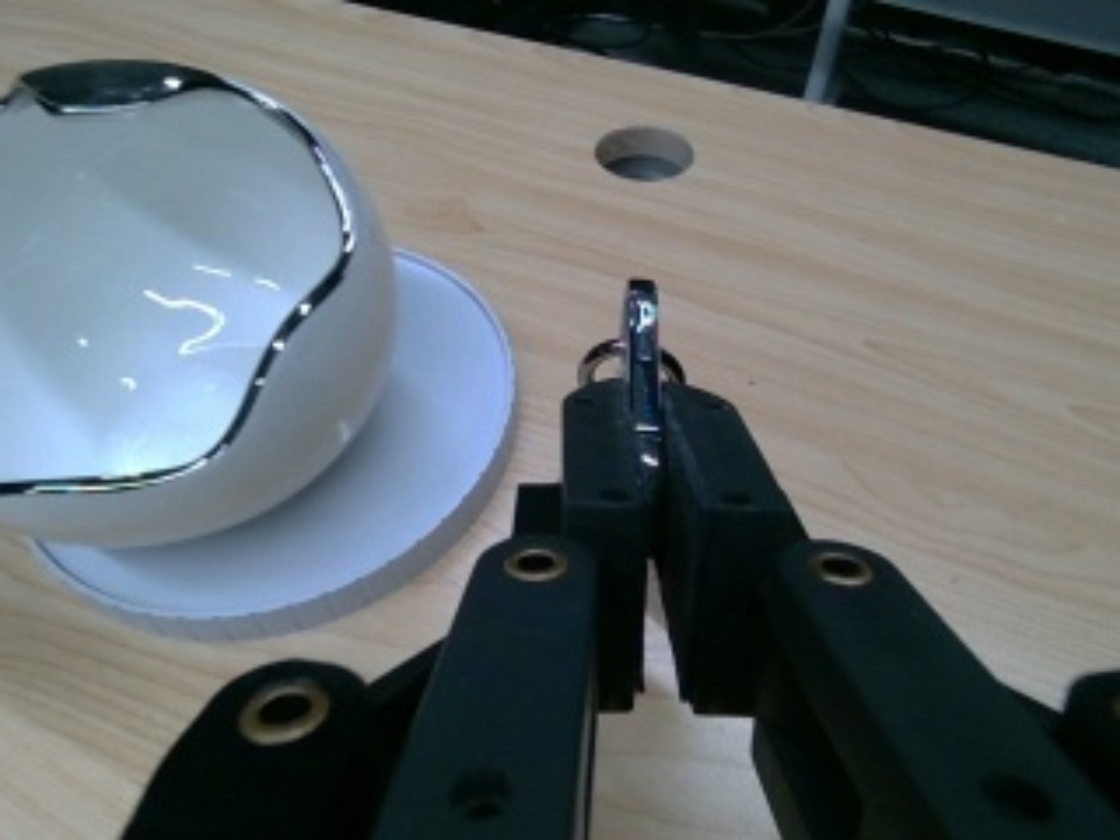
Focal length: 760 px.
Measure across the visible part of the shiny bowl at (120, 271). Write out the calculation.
True size: about 12.2 cm
Edges: (117, 64), (117, 544)
Size in the image = 544 - 64 = 480 px
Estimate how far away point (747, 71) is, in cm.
170.2
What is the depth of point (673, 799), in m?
0.20
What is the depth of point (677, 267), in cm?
32.5
